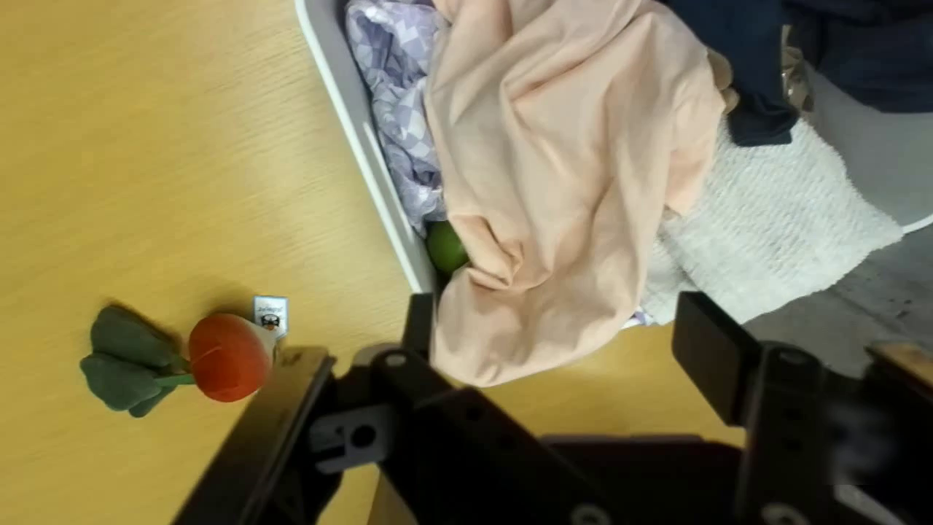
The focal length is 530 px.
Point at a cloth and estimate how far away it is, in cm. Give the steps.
Location: (574, 104)
Opposite edges: (444, 192), (697, 192)
Size in pixels = 697 - 444 = 253 px
True size: about 17.2 cm
Distance from the camera = focal length * true size / size in pixels = 530 * 17.2 / 253 = 36.0 cm
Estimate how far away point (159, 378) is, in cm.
49.2
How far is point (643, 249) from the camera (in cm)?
35.2
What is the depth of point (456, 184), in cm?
38.6
